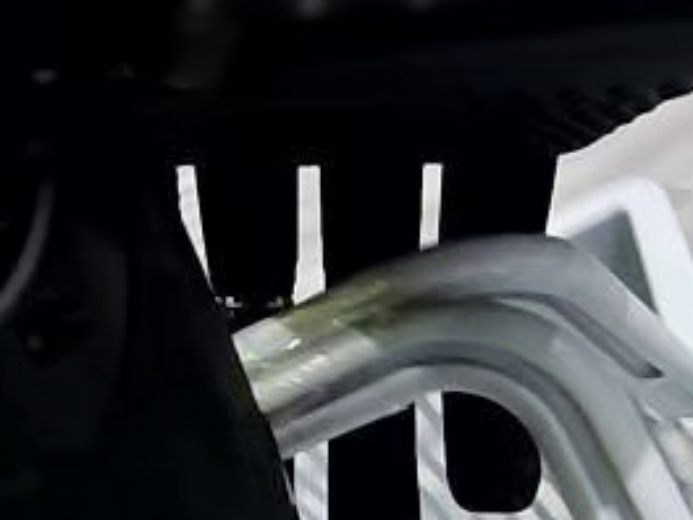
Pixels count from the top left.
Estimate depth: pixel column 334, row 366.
The camera is 86 millimeters from pixel column 334, row 366.
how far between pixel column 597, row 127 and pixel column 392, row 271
About 25 millimeters apart.
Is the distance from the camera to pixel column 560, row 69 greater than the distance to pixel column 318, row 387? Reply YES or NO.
NO
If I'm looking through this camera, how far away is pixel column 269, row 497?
Roughly 71 millimeters from the viewpoint.
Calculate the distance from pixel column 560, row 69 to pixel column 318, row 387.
41 millimeters or so.
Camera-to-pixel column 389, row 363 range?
Maybe 86 millimeters.
